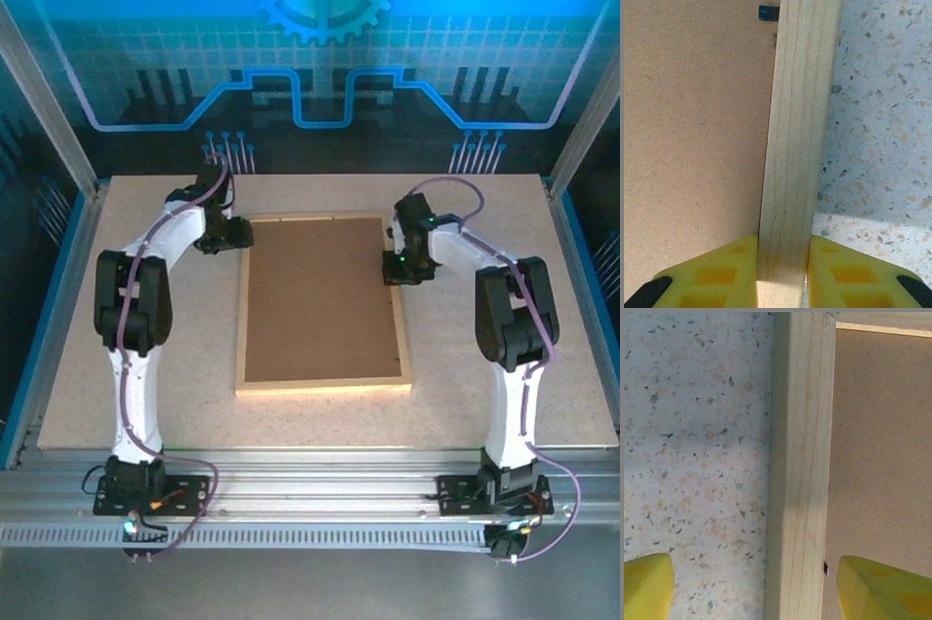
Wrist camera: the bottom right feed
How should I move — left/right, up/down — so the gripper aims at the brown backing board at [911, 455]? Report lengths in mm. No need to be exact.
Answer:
right: 70 millimeters / up: 15 millimeters
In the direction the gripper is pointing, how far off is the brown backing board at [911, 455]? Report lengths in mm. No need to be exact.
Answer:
roughly 54 millimeters
